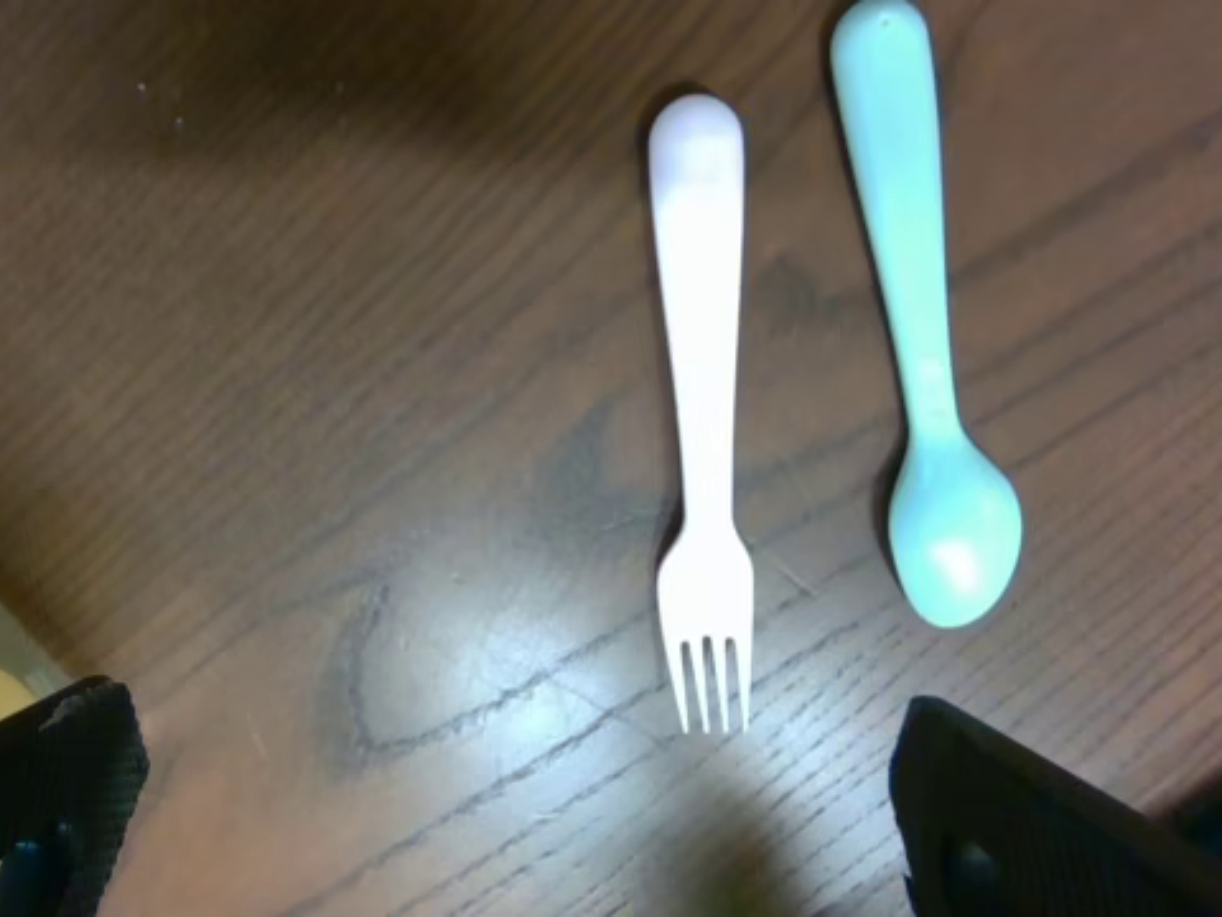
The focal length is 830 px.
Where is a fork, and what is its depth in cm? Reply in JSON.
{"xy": [696, 138], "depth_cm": 18.9}
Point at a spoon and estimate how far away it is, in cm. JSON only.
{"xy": [955, 508], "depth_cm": 20.6}
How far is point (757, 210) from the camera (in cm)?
19.9
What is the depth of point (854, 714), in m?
0.23
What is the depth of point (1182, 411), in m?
0.21
